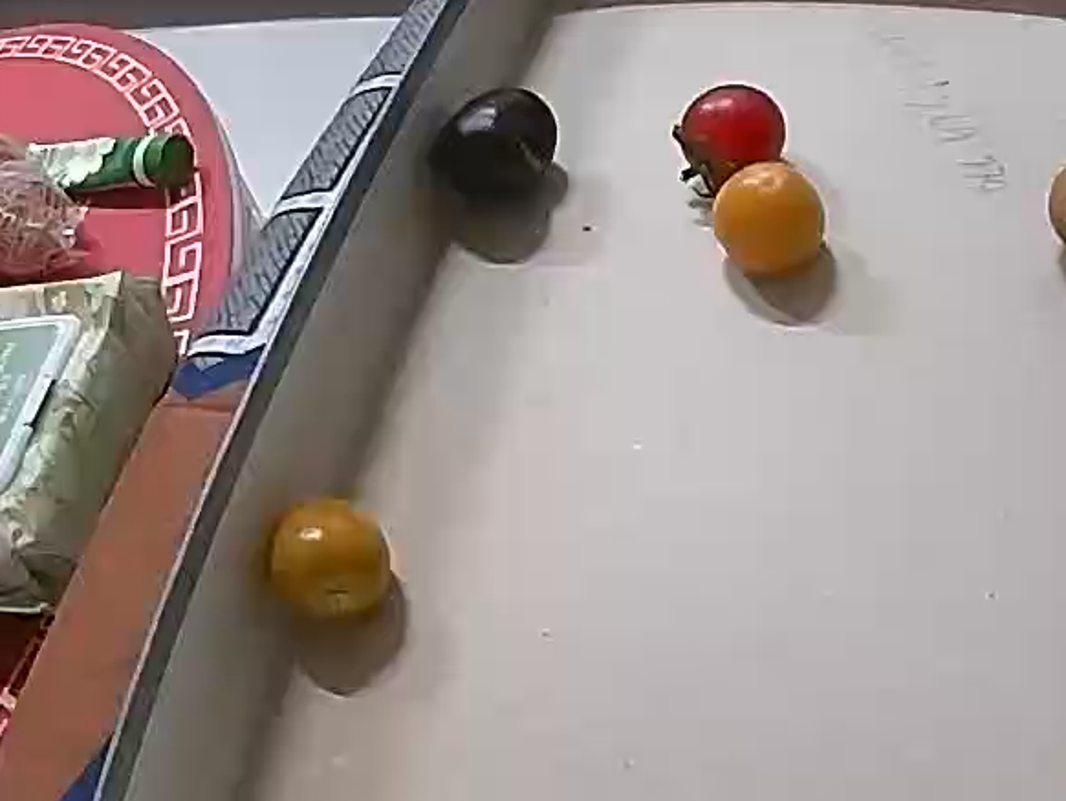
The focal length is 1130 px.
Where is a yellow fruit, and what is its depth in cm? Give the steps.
Position in the image: (766, 213)
Opposite edges: (744, 169), (794, 269)
Size in pixels = √((794 - 744)² + (269 - 169)²) = 112 px
Physical size ≈ 2.2 cm
Distance from the camera = focal length × physical size / size in pixels = 1130 × 2.2 / 112 = 22.2 cm
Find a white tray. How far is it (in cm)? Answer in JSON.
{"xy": [766, 752], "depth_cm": 17.6}
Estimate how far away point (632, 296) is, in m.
0.225
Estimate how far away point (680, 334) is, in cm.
21.8
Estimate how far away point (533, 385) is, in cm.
21.7
